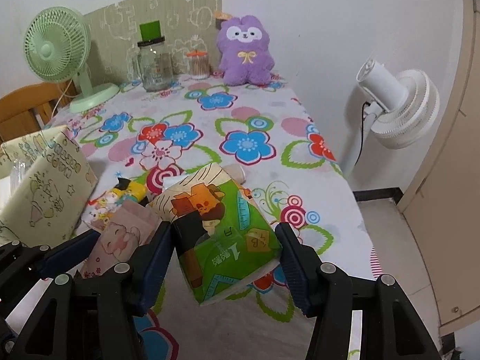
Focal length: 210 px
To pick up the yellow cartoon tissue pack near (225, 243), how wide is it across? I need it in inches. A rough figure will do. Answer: 2 in
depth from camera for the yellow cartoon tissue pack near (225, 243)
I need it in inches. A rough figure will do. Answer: 4 in
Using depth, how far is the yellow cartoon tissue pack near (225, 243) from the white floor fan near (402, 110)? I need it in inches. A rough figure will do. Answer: 25 in
